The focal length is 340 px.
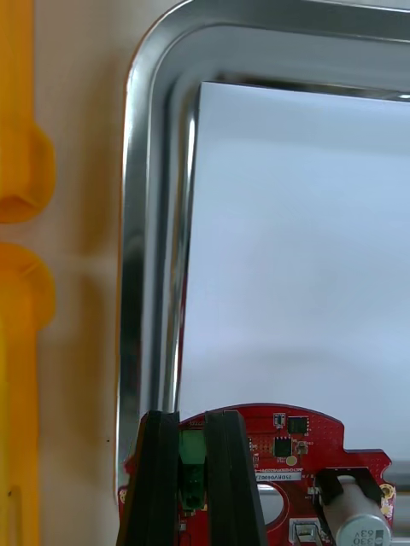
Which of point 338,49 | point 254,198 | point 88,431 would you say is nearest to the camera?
point 338,49

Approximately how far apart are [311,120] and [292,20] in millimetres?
46

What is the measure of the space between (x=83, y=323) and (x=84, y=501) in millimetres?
118

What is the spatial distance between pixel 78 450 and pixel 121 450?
0.175 ft

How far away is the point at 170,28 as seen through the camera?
12.2 cm

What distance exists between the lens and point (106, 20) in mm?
148

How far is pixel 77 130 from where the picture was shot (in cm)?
15.8

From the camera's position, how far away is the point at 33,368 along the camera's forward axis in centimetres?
18.0

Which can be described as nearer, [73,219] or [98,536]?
[73,219]

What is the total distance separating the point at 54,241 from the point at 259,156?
0.110 m

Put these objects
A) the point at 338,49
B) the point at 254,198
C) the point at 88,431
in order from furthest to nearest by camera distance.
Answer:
the point at 88,431 > the point at 254,198 > the point at 338,49

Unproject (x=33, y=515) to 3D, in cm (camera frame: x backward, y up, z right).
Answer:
(-19.9, -15.0, -9.8)

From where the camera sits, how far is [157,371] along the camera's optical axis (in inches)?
6.71

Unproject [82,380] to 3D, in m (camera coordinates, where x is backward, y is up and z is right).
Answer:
(-0.186, -0.065, -0.064)

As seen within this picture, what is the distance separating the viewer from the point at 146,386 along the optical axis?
0.161 metres

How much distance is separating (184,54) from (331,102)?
7.3 cm

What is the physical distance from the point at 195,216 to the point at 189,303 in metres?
0.045

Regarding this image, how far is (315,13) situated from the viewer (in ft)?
0.399

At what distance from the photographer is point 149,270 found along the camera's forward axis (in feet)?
0.477

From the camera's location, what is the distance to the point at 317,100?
156 millimetres

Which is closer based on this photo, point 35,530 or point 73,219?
point 73,219

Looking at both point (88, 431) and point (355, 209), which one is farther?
point (88, 431)

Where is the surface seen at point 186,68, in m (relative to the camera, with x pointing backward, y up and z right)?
(-0.138, 0.082, -0.004)
